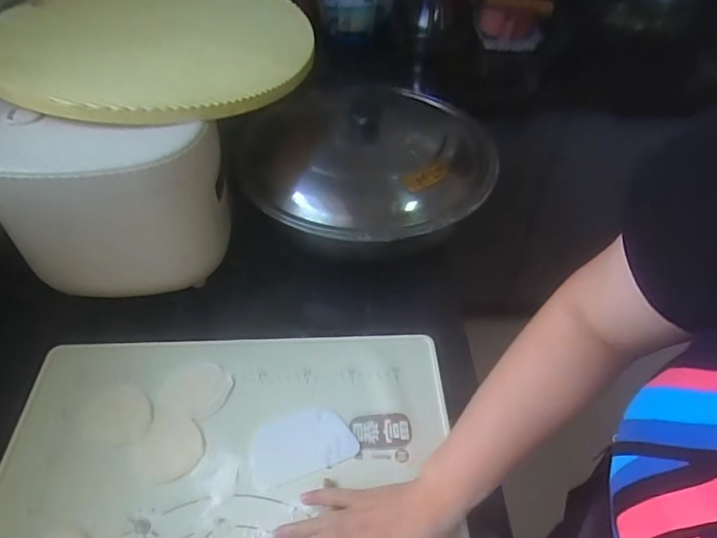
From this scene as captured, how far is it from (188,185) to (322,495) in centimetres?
34.3

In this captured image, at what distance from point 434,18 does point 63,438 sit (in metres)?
1.152

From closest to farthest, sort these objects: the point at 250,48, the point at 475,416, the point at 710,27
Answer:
the point at 475,416, the point at 250,48, the point at 710,27

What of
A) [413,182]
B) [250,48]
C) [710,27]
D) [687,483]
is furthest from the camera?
[710,27]

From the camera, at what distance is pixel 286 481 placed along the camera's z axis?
0.475m

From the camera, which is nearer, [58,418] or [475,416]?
[475,416]

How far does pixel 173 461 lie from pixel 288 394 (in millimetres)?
134

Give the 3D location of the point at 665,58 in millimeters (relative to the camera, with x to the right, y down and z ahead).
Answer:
(663, -451, 1173)

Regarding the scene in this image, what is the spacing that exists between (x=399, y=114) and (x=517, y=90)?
649 millimetres

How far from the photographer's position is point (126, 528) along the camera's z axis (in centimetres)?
44.1

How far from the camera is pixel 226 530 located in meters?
0.443

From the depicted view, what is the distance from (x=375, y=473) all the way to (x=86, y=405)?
30.7 centimetres

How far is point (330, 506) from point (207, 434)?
15.3cm

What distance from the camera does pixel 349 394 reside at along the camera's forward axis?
1.797ft

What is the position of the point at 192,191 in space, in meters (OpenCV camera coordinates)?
(-0.179, -0.081, 0.559)

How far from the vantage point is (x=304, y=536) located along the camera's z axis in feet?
1.359

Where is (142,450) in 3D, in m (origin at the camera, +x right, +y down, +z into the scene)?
(-0.214, 0.180, 0.490)

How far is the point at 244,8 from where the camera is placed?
0.905 meters

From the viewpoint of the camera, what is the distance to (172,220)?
1.863 ft

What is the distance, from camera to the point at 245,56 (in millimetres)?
1044

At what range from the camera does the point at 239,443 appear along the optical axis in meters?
0.505

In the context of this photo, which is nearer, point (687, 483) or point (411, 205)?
point (687, 483)

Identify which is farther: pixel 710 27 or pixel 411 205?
pixel 710 27
